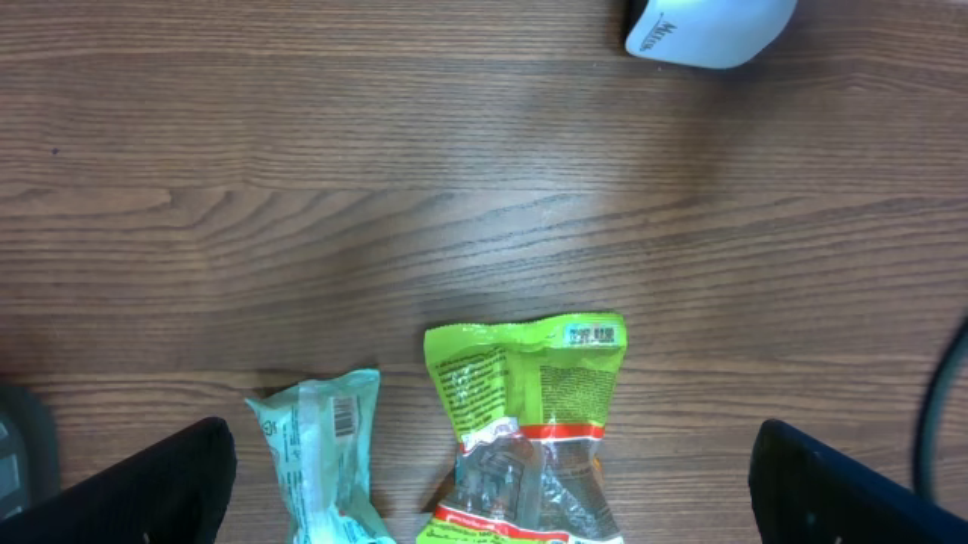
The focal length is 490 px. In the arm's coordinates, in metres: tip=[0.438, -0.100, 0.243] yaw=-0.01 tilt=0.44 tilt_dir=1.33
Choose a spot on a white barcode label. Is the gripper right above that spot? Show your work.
White barcode label: pixel (344, 402)
Where the gripper would land: (445, 311)
Error right in the picture: about -0.065 m
Error up in the picture: about -0.058 m
Picture right, in the arm's axes = (cos(yaw), sin(yaw)) = (cos(-0.01), sin(-0.01)) = (1.000, -0.010)
Picture up, in the arm's axes = (-sin(yaw), cos(yaw)) = (0.010, 1.000)
Move = error right * picture right + error up * picture up = -0.065 * (1.000, -0.010) + (-0.058) * (0.010, 1.000) = (-0.066, -0.057) m
Goal = tip + move = (0.438, -0.100) + (-0.066, -0.057) = (0.372, -0.157) m
Distance to move = sqrt((-0.066)^2 + (-0.057)^2) = 0.087 m
Lined up (within 0.02 m)? 0.087 >= 0.02, so no
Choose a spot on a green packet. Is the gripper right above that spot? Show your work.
Green packet: pixel (313, 416)
Where the gripper would land: (445, 311)
Error right in the picture: about -0.083 m
Error up in the picture: about -0.064 m
Picture right, in the arm's axes = (cos(yaw), sin(yaw)) = (cos(-0.01), sin(-0.01)) = (1.000, -0.010)
Picture up, in the arm's axes = (-sin(yaw), cos(yaw)) = (0.010, 1.000)
Move = error right * picture right + error up * picture up = -0.083 * (1.000, -0.010) + (-0.064) * (0.010, 1.000) = (-0.084, -0.063) m
Goal = tip + move = (0.438, -0.100) + (-0.084, -0.063) = (0.354, -0.163) m
Distance to move = sqrt((-0.084)^2 + (-0.063)^2) = 0.105 m
Lined up (within 0.02 m)? 0.105 >= 0.02, so no
